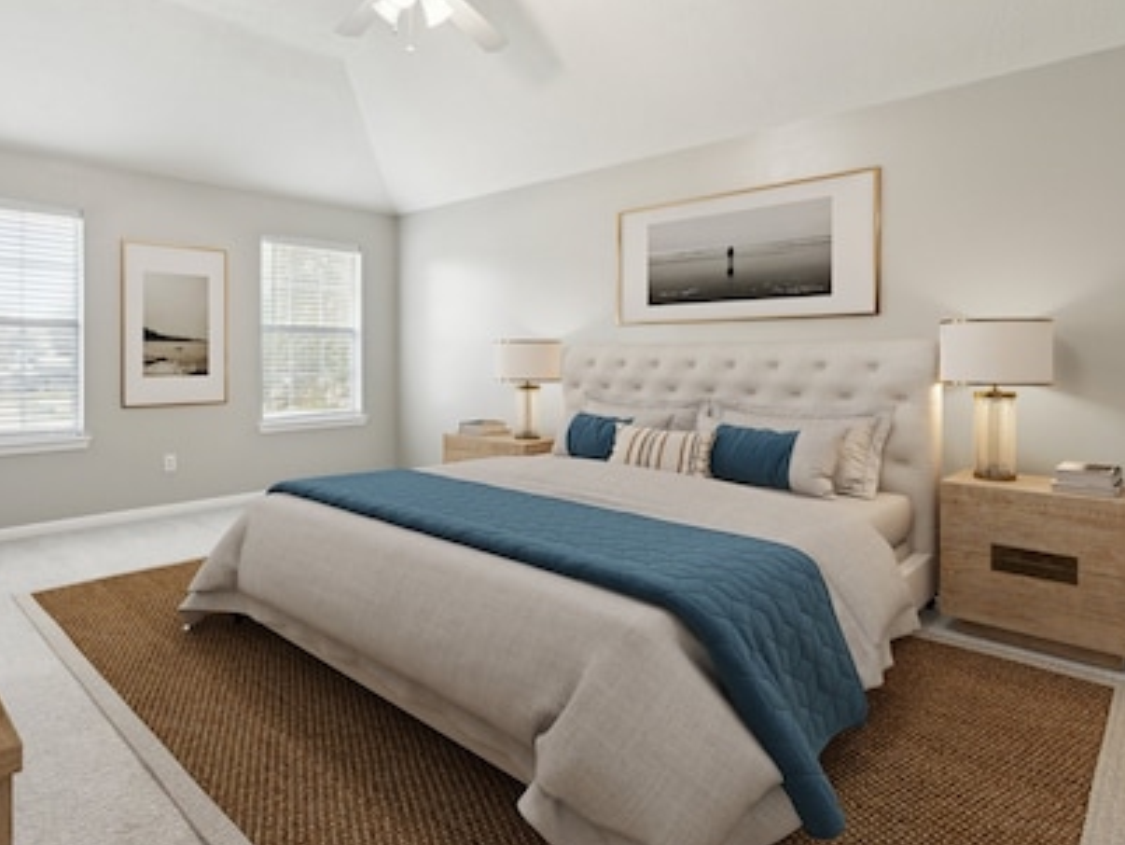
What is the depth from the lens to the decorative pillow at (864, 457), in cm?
341.8
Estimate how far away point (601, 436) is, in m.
4.28
